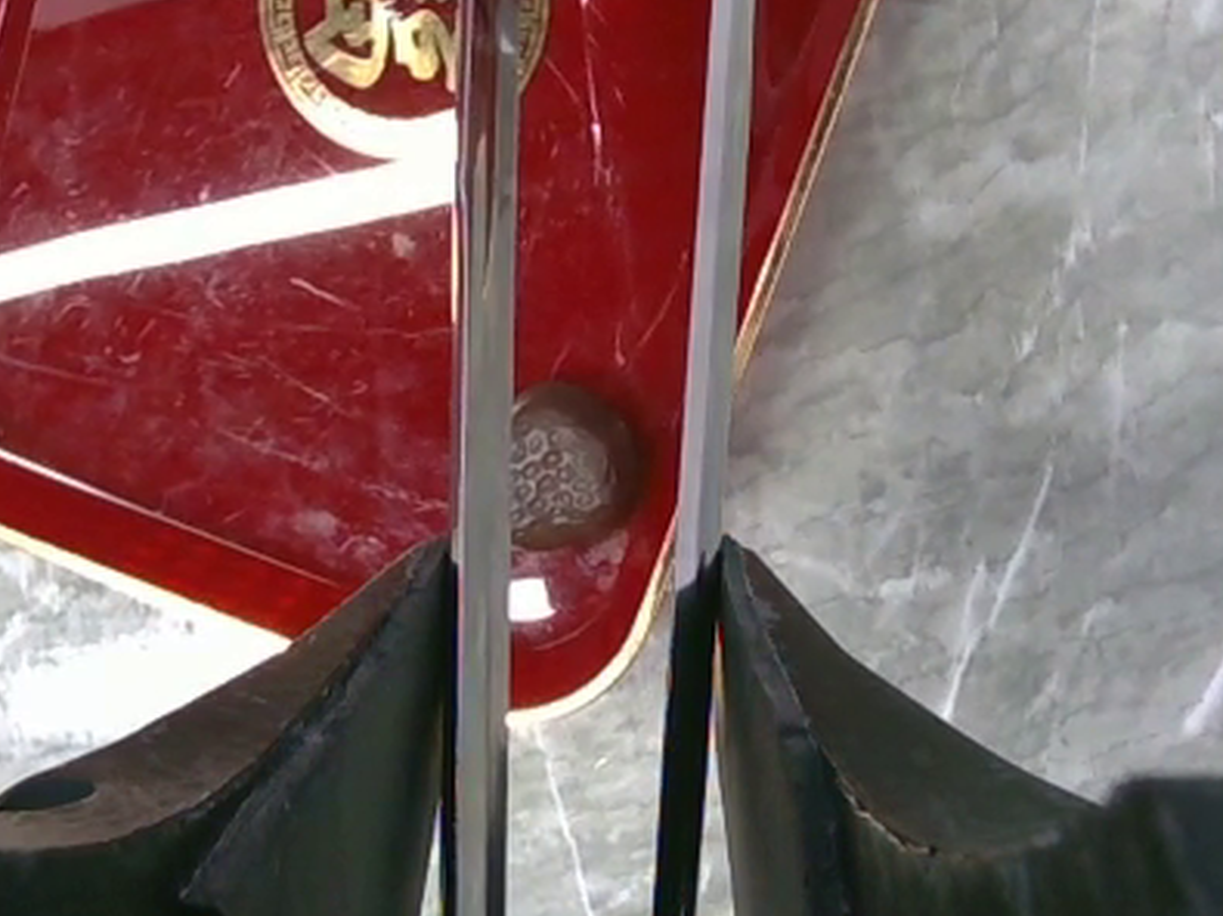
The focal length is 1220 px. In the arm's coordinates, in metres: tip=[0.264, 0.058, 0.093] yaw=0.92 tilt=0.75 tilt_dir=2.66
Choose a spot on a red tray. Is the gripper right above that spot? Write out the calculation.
Red tray: pixel (137, 338)
Spot straight below the gripper: (667, 463)
Gap right in the picture: about -0.106 m
Gap up in the picture: about 0.022 m
Picture right, in the arm's axes = (cos(yaw), sin(yaw)) = (cos(0.92), sin(0.92)) = (0.606, 0.796)
Picture up, in the arm's axes = (-sin(yaw), cos(yaw)) = (-0.796, 0.606)
Move = gap right * picture right + gap up * picture up = -0.106 * (0.606, 0.796) + 0.022 * (-0.796, 0.606) = (-0.082, -0.071) m
New position = tip + move = (0.264, 0.058) + (-0.082, -0.071) = (0.182, -0.013) m
Length of the move = sqrt((-0.082)^2 + (-0.071)^2) = 0.108 m
Lined up (within 0.02 m)? 0.108 >= 0.02, so no
